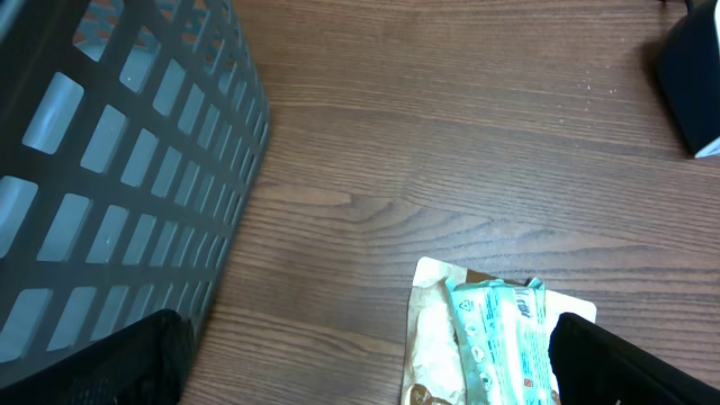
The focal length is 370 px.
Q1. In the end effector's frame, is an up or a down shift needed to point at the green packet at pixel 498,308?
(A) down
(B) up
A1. A

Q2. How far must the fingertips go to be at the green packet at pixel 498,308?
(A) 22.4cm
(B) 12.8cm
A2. A

